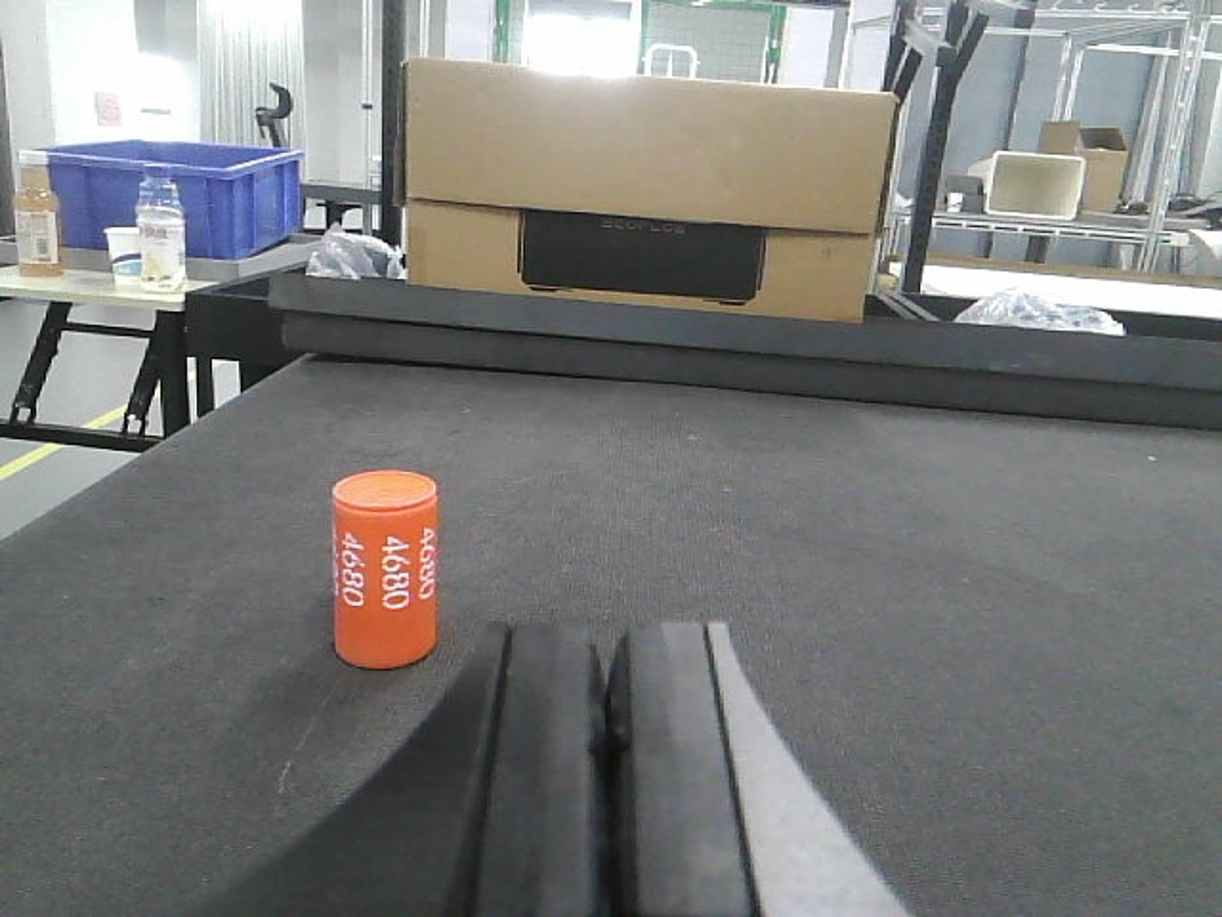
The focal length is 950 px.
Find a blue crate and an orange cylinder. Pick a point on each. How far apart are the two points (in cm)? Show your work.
Blue crate: at (233, 207), depth ≈ 153.2 cm
Orange cylinder: at (386, 566), depth ≈ 40.8 cm
Offset in the image plane ≈ 62.4 cm
Depth offset = 153.2 − 40.8 = 112.4 cm
Straight-line distance = √(offset in the image plane² + depth offset²) = √(62.4² + 112.4²) = 128.6 cm
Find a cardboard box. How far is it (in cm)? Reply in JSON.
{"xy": [650, 182], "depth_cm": 90.8}
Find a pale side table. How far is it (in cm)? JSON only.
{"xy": [77, 287], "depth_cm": 142.0}
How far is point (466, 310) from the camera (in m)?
0.920
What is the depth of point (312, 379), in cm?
88.1
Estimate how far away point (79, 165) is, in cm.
149.4
